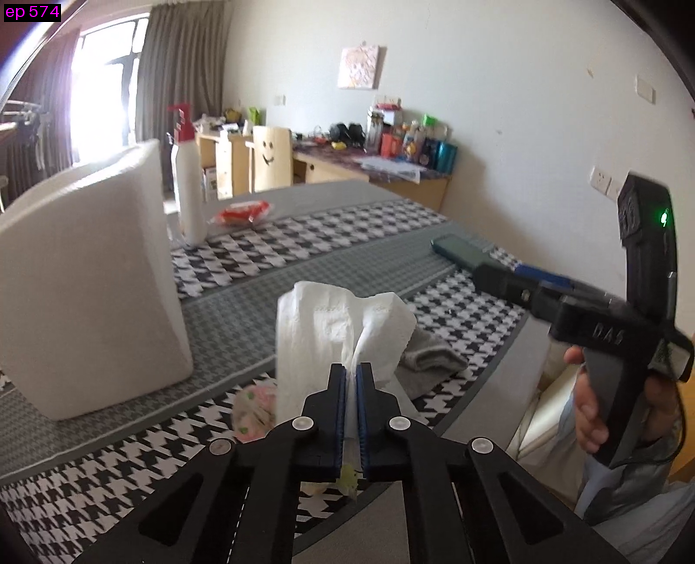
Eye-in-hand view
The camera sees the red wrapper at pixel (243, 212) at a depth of 36.8 centimetres.
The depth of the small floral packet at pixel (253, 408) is 15.0 centimetres.
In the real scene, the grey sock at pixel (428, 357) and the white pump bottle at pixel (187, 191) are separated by 33.2 centimetres, point to point.
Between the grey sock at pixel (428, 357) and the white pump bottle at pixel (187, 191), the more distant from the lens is the white pump bottle.
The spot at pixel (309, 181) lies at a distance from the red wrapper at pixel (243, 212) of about 73.0 centimetres.
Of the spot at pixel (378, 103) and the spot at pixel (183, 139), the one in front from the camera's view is the spot at pixel (183, 139).
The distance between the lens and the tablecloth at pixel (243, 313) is 24.5 centimetres.
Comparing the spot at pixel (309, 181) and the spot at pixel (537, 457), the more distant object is the spot at pixel (309, 181).
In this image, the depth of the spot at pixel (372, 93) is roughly 116.3 centimetres.
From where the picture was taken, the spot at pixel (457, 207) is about 114.2 centimetres away.
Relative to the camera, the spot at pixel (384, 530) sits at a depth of 11.8 centimetres.
